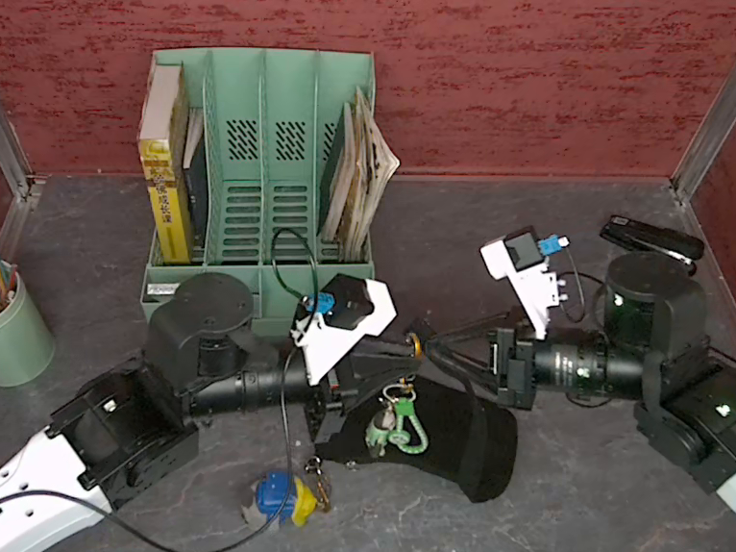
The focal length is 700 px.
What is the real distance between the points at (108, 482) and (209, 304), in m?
0.135
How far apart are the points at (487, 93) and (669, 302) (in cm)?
68.0
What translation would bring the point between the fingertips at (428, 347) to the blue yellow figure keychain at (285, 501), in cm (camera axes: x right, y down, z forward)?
-14.3, 20.9, 17.6
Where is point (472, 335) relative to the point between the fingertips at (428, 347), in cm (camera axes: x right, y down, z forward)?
3.4, -1.6, -3.2
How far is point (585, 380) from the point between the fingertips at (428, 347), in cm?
14.1
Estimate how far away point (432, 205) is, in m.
1.204
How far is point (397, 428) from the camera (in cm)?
66.8
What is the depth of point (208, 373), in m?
0.500
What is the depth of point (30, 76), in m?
1.109
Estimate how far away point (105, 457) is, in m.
0.471
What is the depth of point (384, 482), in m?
0.896
